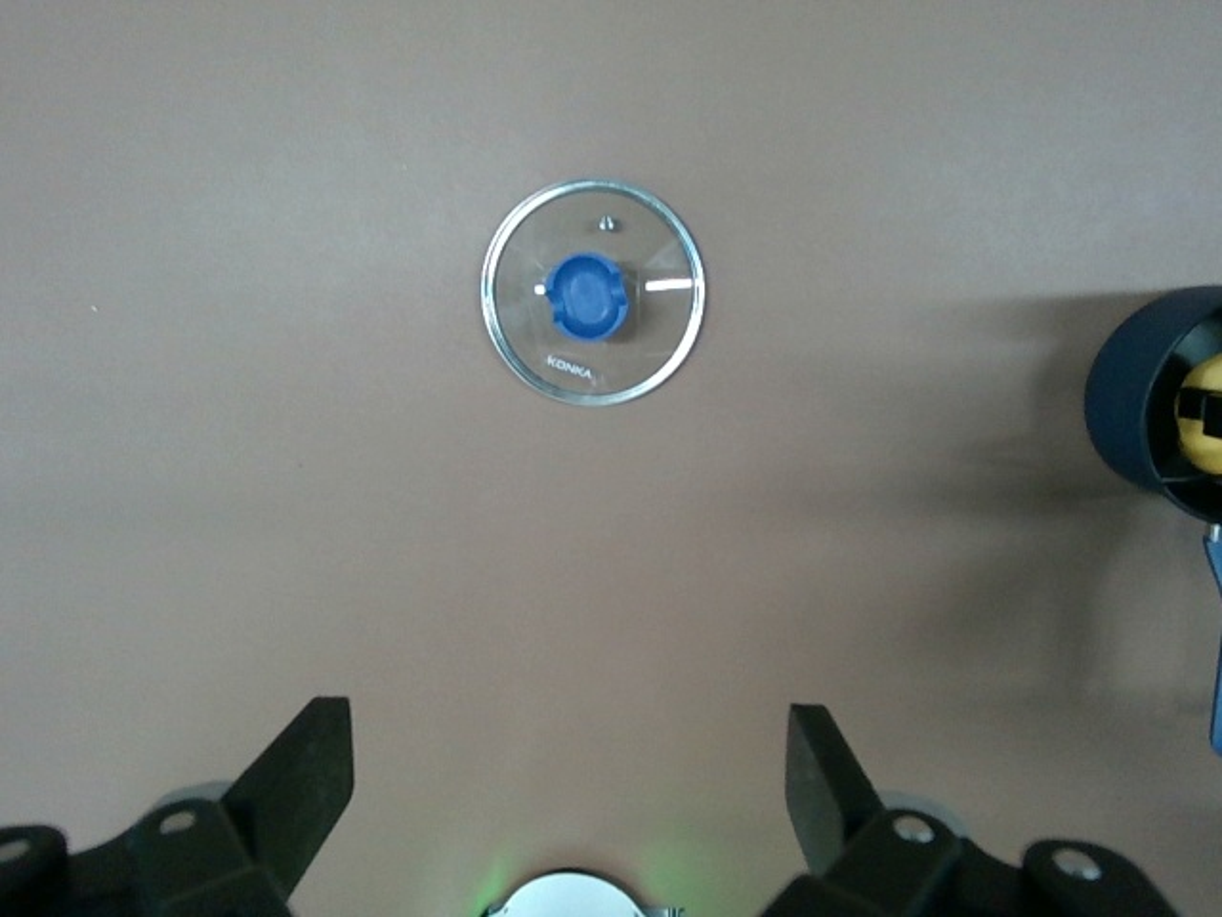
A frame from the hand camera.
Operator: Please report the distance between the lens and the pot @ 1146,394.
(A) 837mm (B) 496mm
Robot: B
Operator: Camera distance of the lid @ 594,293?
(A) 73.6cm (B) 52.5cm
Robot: B
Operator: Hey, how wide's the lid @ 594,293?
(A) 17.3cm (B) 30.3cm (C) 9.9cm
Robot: A
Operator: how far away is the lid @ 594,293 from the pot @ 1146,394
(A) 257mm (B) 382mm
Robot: B
